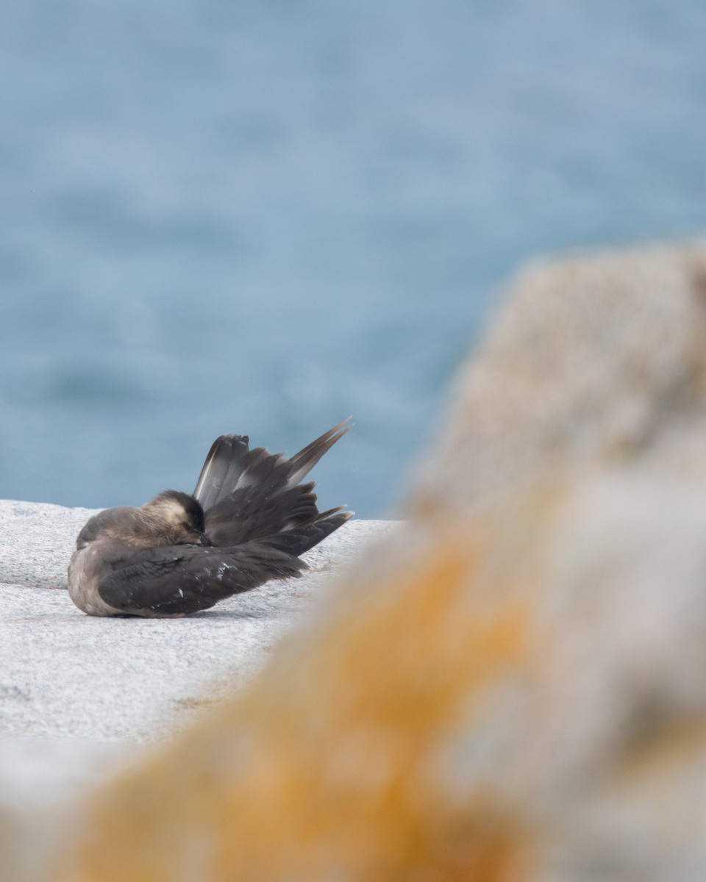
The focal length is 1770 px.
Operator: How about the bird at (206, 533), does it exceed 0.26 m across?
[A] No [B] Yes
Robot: A
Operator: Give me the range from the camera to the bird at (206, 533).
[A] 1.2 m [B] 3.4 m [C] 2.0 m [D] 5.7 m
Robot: C
